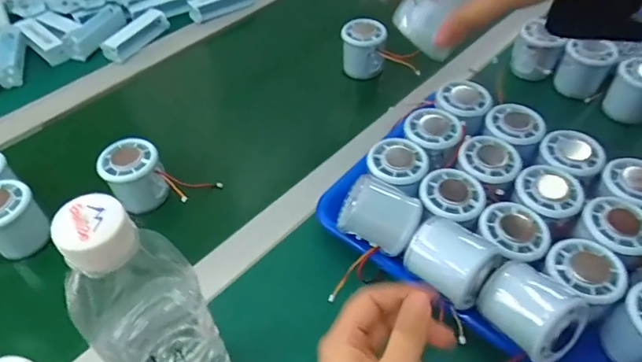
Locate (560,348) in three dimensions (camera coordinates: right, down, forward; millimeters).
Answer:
(173, 121, 344)

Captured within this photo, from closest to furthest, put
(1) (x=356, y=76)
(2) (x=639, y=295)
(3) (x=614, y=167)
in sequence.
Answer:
(2) (x=639, y=295), (3) (x=614, y=167), (1) (x=356, y=76)

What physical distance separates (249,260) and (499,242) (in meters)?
0.254

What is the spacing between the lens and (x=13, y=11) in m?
0.714

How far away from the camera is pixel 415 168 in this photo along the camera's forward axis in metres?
0.444

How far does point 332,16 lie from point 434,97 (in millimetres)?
432

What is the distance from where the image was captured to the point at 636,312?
34.4 cm

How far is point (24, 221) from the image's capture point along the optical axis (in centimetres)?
45.8

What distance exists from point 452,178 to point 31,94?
2.018ft

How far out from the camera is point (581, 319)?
0.343 meters

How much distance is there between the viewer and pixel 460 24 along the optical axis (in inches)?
14.36

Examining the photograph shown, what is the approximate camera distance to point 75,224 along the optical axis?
208mm

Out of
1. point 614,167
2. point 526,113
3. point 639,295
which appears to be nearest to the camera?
point 639,295

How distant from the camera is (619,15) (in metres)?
0.331

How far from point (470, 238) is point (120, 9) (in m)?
0.621

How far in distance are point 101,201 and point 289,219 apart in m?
0.316

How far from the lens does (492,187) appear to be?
43.4cm

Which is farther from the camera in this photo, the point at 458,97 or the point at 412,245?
the point at 458,97

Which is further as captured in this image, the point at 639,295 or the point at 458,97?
the point at 458,97

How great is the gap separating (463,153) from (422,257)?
0.415 ft

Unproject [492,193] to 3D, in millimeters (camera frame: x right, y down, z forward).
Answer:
(157, 11, 435)

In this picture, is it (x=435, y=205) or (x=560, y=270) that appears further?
(x=435, y=205)

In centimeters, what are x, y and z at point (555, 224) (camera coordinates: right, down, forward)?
(20.6, 3.8, 41.7)
